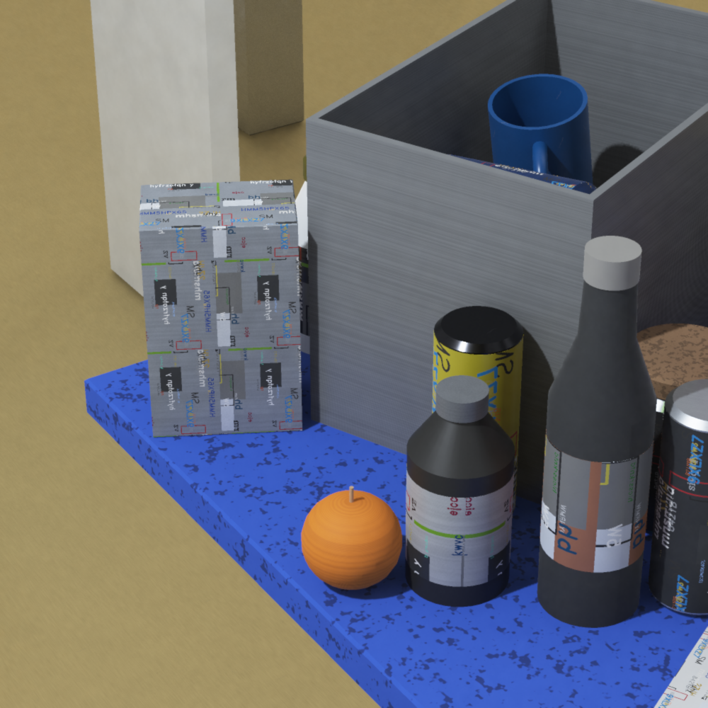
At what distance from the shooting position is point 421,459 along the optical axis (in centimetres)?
111.4

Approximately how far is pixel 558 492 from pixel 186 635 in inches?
61.92

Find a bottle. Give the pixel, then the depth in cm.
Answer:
(598,451), 107.1 cm

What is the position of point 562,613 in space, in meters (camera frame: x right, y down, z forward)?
(0.120, 0.150, 1.136)

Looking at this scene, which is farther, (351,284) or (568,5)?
(568,5)

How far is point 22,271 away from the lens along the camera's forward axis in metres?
3.472

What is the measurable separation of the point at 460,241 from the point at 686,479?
20.4 centimetres

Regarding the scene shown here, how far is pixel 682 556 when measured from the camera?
1.120 metres

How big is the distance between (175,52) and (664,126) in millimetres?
1689

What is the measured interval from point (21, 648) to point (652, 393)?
166.3 cm

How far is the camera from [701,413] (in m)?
1.081

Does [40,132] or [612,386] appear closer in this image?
[612,386]

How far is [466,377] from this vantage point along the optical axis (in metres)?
1.121

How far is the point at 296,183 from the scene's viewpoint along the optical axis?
377.1 cm

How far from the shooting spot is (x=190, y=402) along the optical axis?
129.3 centimetres

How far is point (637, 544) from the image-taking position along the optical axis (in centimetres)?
111.7

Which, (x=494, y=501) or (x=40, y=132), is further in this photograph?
(x=40, y=132)

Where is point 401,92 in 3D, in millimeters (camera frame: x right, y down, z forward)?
(31, -171, 1287)
